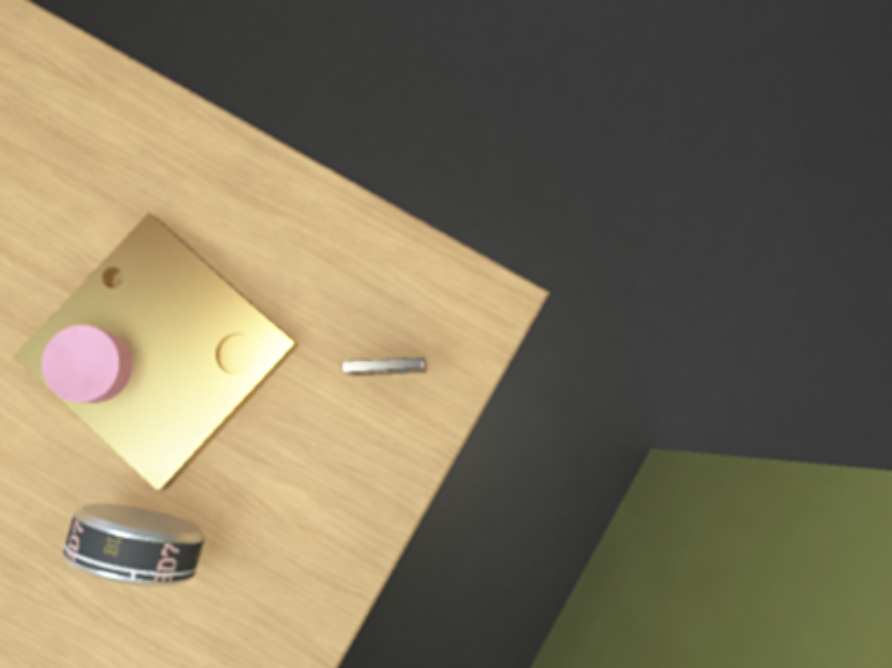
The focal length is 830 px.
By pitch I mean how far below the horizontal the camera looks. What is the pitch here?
83°.
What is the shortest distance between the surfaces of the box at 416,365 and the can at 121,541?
14.5 centimeters.
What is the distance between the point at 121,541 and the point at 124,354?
13.6 centimeters.
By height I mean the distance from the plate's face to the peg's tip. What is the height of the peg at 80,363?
2.3 centimeters.
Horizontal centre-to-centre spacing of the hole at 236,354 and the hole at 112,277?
10.5 centimeters.
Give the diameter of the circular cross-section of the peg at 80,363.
5.3 centimeters.
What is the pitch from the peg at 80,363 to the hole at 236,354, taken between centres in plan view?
10.1 centimeters.
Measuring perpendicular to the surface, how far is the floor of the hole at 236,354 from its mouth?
1.1 centimeters.
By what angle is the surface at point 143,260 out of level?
0°.
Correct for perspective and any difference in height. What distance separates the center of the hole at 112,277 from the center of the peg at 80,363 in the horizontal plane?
6.4 centimeters.
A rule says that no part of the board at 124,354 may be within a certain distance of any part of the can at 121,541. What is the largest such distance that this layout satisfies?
1.6 centimeters.
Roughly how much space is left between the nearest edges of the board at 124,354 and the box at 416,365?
4.1 centimeters.
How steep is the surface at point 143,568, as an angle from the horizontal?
30°.
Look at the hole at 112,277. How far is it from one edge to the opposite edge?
1.6 centimeters.
